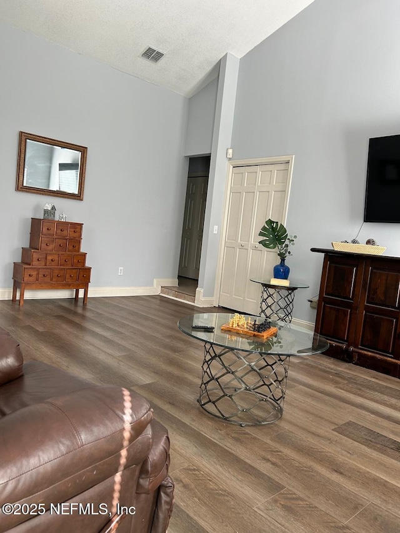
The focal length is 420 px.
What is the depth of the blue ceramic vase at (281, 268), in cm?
506.6
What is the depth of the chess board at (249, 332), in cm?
268.0
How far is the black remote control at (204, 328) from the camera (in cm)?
266.6
